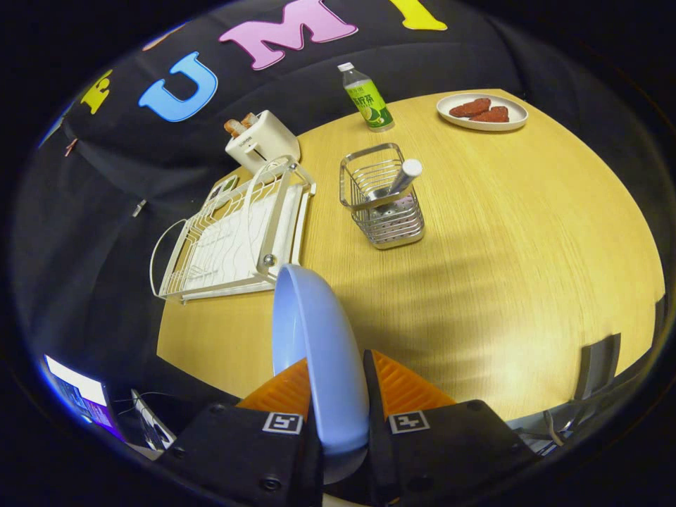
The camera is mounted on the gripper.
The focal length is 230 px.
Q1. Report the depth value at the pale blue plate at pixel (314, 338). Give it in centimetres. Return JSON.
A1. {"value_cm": 9.6}

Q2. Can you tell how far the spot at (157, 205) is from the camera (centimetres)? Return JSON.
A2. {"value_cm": 88.7}

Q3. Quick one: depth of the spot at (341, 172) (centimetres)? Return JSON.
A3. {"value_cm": 25.4}

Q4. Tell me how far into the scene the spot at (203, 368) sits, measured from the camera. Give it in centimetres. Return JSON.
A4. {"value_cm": 35.1}

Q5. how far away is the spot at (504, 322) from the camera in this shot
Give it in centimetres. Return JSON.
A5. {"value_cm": 17.2}

